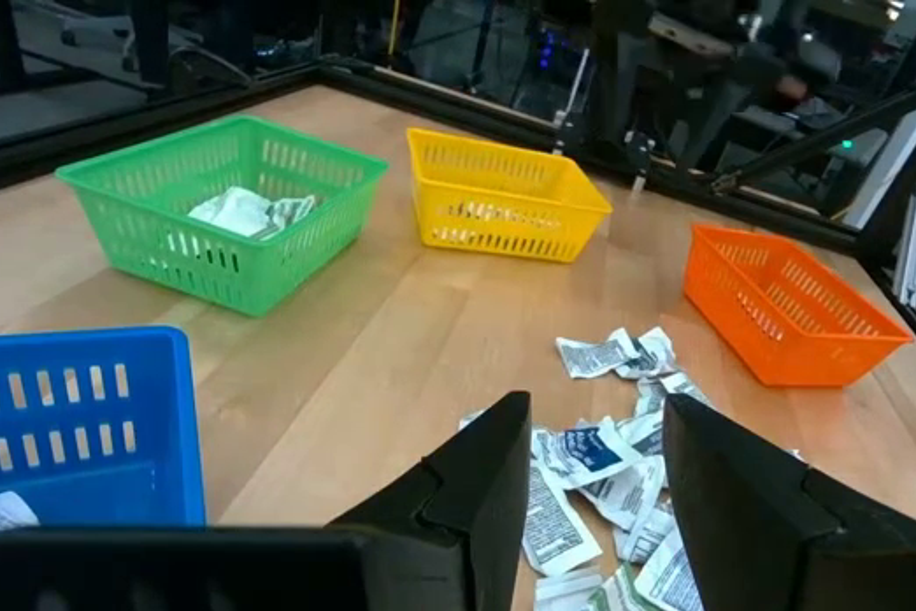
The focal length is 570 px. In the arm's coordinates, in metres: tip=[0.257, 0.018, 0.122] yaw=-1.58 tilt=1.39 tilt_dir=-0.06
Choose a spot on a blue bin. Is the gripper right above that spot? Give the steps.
Blue bin: at (83, 394)
Going straight down, the gripper lands: below the picture
Gap right in the picture ~ -0.152 m
Gap up in the picture ~ 0.076 m
Picture right, in the arm's axes = (cos(yaw), sin(yaw)) = (cos(-1.58), sin(-1.58)) = (-0.009, -1.000)
Picture up, in the arm's axes = (-sin(yaw), cos(yaw)) = (1.000, -0.009)
Move = gap right * picture right + gap up * picture up = -0.152 * (-0.009, -1.000) + 0.076 * (1.000, -0.009) = (0.077, 0.151) m
Target = tip + move = (0.257, 0.018) + (0.077, 0.151) = (0.334, 0.169) m
Distance to move = sqrt(0.077**2 + 0.151**2) = 0.169 m
Lined up (within 0.02 m)? 0.169 >= 0.02, so no
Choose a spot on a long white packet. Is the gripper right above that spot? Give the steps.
Long white packet: at (581, 455)
Going straight down, the gripper lands: below the picture
Gap right in the picture ~ 0.047 m
Gap up in the picture ~ 0.123 m
Picture right, in the arm's axes = (cos(yaw), sin(yaw)) = (cos(-1.58), sin(-1.58)) = (-0.009, -1.000)
Picture up, in the arm's axes = (-sin(yaw), cos(yaw)) = (1.000, -0.009)
Move = gap right * picture right + gap up * picture up = 0.047 * (-0.009, -1.000) + 0.123 * (1.000, -0.009) = (0.123, -0.048) m
Target = tip + move = (0.257, 0.018) + (0.123, -0.048) = (0.380, -0.030) m
Distance to move = sqrt(0.123**2 + (-0.048)**2) = 0.132 m
Lined up (within 0.02 m)? 0.132 >= 0.02, so no
